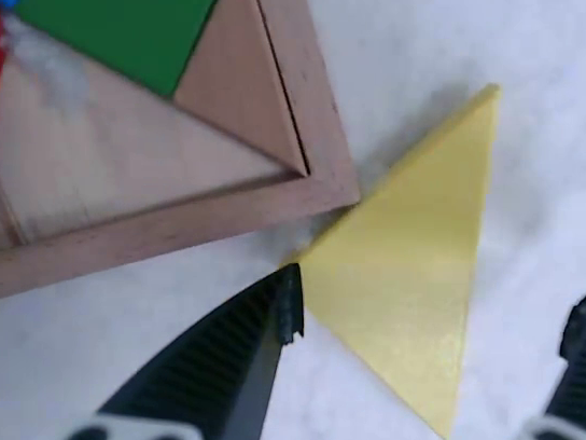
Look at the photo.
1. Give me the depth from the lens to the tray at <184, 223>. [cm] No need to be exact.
Roughly 13 cm.
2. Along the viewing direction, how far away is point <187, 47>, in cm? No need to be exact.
Looks like 11 cm.
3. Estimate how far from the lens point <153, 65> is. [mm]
About 115 mm from the camera.
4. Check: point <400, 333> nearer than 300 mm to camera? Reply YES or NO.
YES
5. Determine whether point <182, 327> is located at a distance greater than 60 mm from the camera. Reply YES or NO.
YES
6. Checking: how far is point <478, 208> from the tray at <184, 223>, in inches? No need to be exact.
Close to 3 in.
